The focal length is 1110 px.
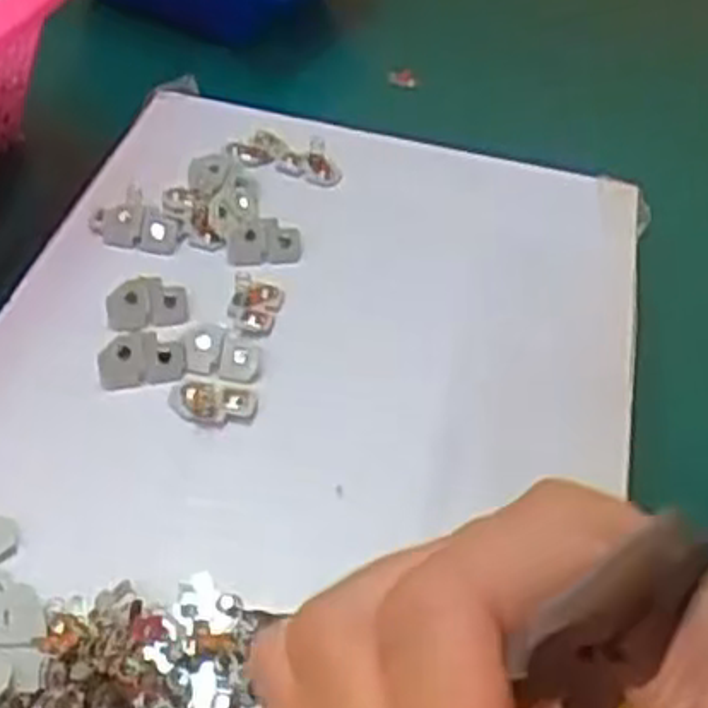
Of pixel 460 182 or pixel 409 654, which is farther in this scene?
pixel 460 182

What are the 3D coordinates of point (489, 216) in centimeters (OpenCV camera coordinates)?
(5.2, -5.3, 42.8)

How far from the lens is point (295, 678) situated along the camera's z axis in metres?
0.186

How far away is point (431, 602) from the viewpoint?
167 millimetres

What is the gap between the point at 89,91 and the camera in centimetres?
65.4

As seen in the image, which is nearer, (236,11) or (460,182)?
(460,182)

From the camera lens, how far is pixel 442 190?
16.58 inches

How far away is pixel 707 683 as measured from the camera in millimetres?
187

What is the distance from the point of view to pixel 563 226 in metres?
0.435

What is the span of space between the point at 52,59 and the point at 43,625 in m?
0.446

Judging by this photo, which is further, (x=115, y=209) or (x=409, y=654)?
(x=115, y=209)

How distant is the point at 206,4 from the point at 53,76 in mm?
146

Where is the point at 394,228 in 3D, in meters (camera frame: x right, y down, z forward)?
(0.015, -0.046, 0.407)

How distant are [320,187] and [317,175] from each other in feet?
0.035

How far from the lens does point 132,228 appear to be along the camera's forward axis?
0.388m

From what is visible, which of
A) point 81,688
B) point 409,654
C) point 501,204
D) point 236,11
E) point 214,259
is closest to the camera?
point 409,654

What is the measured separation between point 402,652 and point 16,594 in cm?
14.6

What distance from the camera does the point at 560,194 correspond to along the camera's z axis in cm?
44.6

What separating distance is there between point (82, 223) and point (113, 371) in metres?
0.081

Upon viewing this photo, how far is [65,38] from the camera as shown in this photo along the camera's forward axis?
61.0 cm

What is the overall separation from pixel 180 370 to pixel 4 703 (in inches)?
4.83

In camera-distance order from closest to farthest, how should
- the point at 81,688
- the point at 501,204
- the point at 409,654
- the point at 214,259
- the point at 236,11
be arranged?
the point at 409,654
the point at 81,688
the point at 214,259
the point at 501,204
the point at 236,11

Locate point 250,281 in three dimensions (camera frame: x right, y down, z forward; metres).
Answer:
(-0.035, -0.025, 0.374)
